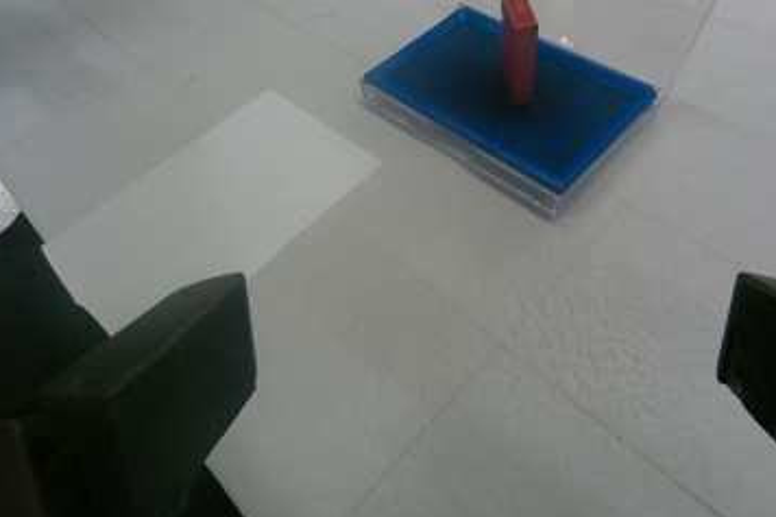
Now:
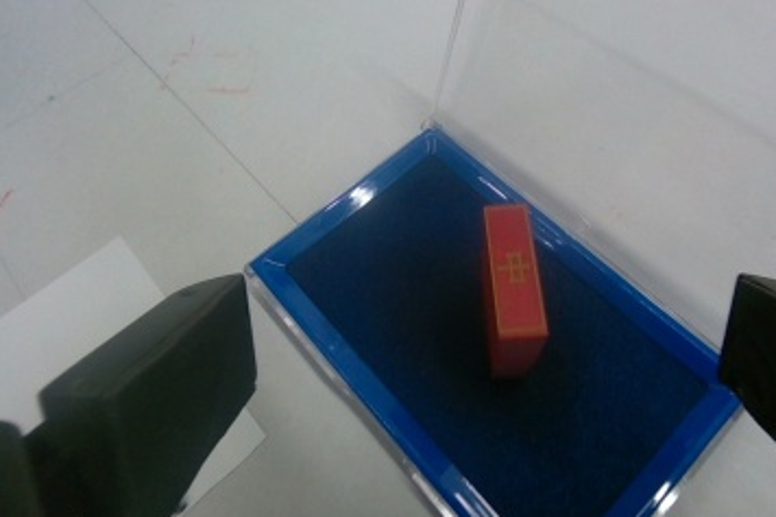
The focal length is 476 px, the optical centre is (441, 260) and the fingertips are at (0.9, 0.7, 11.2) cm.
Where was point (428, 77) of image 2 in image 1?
out of view
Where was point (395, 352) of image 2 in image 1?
[456, 102]
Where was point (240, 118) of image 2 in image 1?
[335, 28]
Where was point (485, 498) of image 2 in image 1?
[517, 151]
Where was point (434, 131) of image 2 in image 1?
[464, 9]
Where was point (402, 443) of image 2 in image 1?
[467, 137]
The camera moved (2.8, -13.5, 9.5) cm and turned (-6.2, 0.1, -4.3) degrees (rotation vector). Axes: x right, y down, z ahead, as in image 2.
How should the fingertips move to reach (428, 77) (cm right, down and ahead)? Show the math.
Same point in image 1: out of view, so can't triangulate
Depth by eye ≈ 21.1 cm
Right of the camera = (x − centre x) × depth / focal length = (428 − 441) × 21.1 / 476 = -0.6 cm
Down from the camera = (y − centre y) × depth / focal length = (77 − 260) × 21.1 / 476 = -8.1 cm
Offset = (right, down, depth) − fingertips = (-0.6, -8.1, 21.1) − (0.9, 0.7, 11.2) = (-1.5, -8.8, 9.9) cm
Is that point where the fingertips would close? no
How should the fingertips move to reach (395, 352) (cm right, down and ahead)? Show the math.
Same point in image 1: (456, 102)
Lens distortion: small
With the camera's turn undone = (456, 102) rotated by (6.2, -0.1, 4.3) degrees = (470, 44)
Disparity in y = 44 − 352 = -308 px
Pixels from centre = 44 − 260 = -216 px
Depth = (focal length × move down − pixels from centre × move ahead) / disparity = (476 × (-13.5) − (-216) × 9.5) / (-308) = (-6426 − (-2052)) / (-308) = -4374 / (-308) = 14.2 cm
Right of the camera = (x − centre x) × depth / focal length = (395 − 441) × 14.2 / 476 = -1.4 cm
Down from the camera = (y − centre y) × depth / focal length = (352 − 260) × 14.2 / 476 = 2.7 cm
Offset = (right, down, depth) − fingertips = (-1.4, 2.7, 14.2) − (0.9, 0.7, 11.2) = (-2.3, 2.0, 3.0) cm
Is that point where the fingertips would close? no
